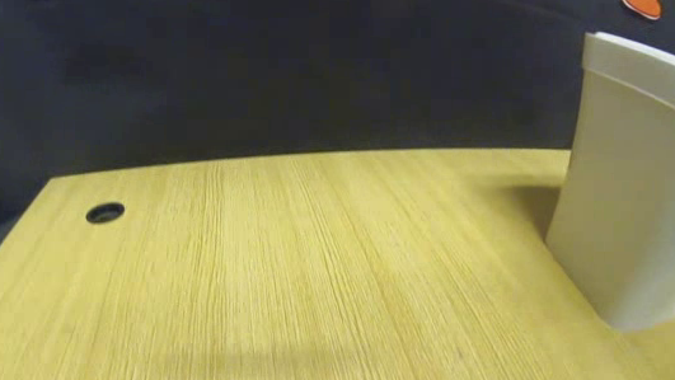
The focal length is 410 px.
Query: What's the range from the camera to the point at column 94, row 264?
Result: around 36.4 centimetres
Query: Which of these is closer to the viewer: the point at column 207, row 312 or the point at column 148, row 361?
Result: the point at column 148, row 361
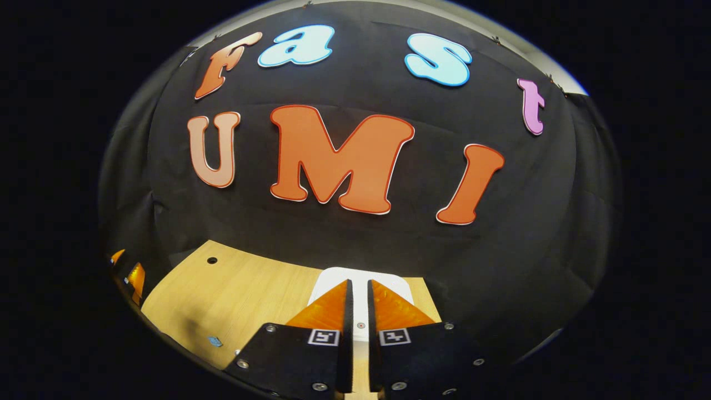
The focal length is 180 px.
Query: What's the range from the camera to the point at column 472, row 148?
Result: around 36.8 centimetres
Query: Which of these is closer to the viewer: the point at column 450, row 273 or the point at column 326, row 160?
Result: the point at column 326, row 160
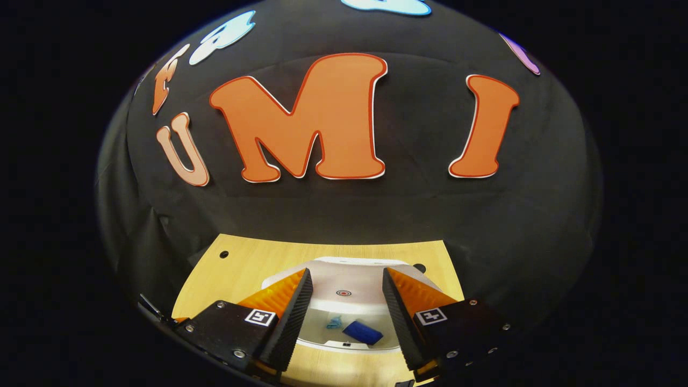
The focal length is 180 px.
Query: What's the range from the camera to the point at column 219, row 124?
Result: around 26.3 centimetres
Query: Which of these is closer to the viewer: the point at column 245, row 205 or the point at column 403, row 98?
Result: the point at column 403, row 98
